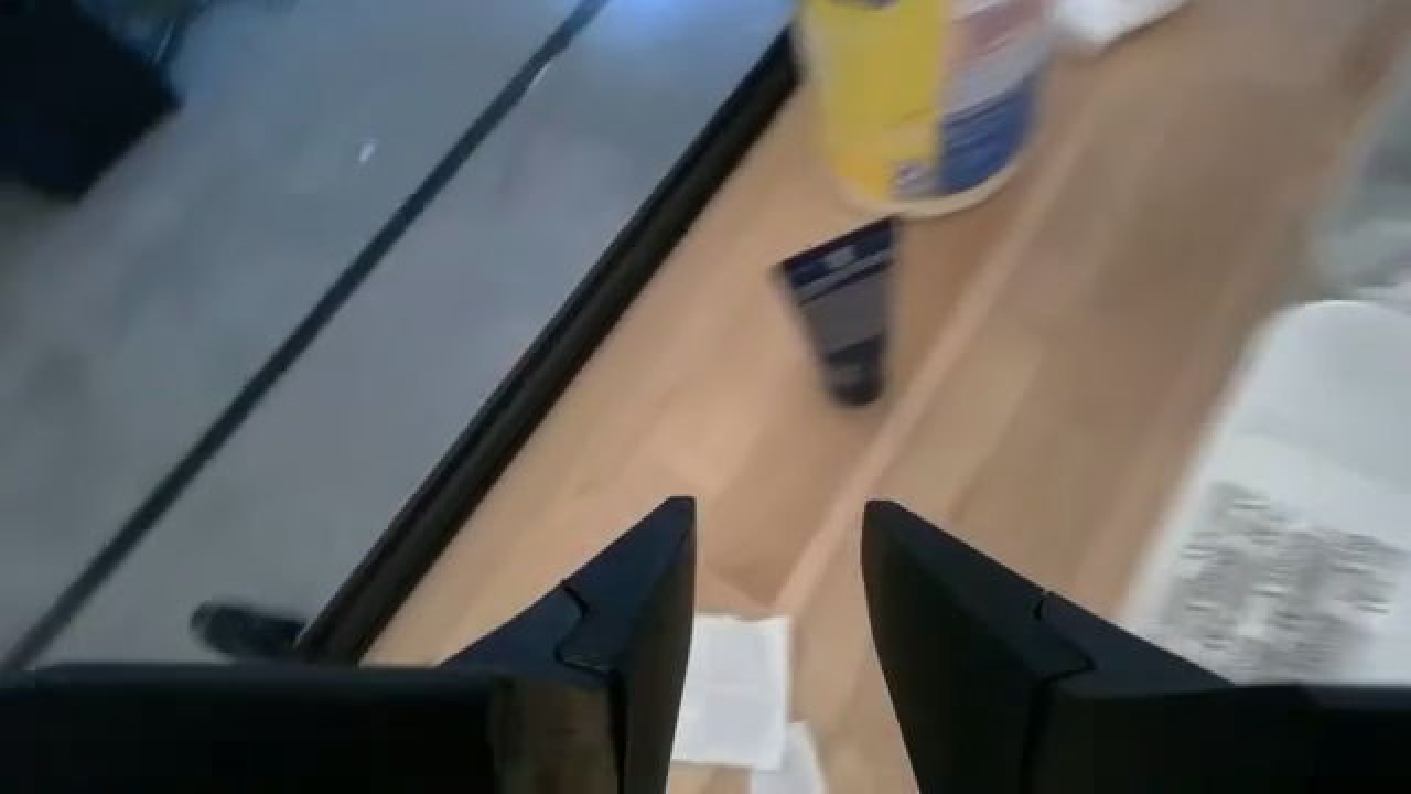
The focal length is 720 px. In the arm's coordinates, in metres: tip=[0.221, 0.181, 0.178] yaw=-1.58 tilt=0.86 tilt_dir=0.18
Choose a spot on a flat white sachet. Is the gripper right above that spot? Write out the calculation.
Flat white sachet: pixel (733, 684)
Where the gripper would land: (847, 684)
Error right in the picture ~ -0.044 m
Error up in the picture ~ 0.001 m
Picture right, in the arm's axes = (cos(yaw), sin(yaw)) = (cos(-1.58), sin(-1.58)) = (-0.009, -1.000)
Picture up, in the arm's axes = (-sin(yaw), cos(yaw)) = (1.000, -0.009)
Move = error right * picture right + error up * picture up = -0.044 * (-0.009, -1.000) + 0.001 * (1.000, -0.009) = (0.001, 0.044) m
Goal = tip + move = (0.221, 0.181) + (0.001, 0.044) = (0.222, 0.225) m
Distance to move = sqrt(0.001**2 + 0.044**2) = 0.044 m
Lined up (within 0.02 m)? 0.044 >= 0.02, so no
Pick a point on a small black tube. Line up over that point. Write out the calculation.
Small black tube: pixel (841, 325)
Where the gripper would land: (847, 684)
Error right in the picture ~ 0.012 m
Error up in the picture ~ 0.120 m
Picture right, in the arm's axes = (cos(yaw), sin(yaw)) = (cos(-1.58), sin(-1.58)) = (-0.009, -1.000)
Picture up, in the arm's axes = (-sin(yaw), cos(yaw)) = (1.000, -0.009)
Move = error right * picture right + error up * picture up = 0.012 * (-0.009, -1.000) + 0.120 * (1.000, -0.009) = (0.120, -0.013) m
Goal = tip + move = (0.221, 0.181) + (0.120, -0.013) = (0.341, 0.168) m
Distance to move = sqrt(0.120**2 + (-0.013)**2) = 0.121 m
Already lined up (within 0.02 m)? 0.121 >= 0.02, so no
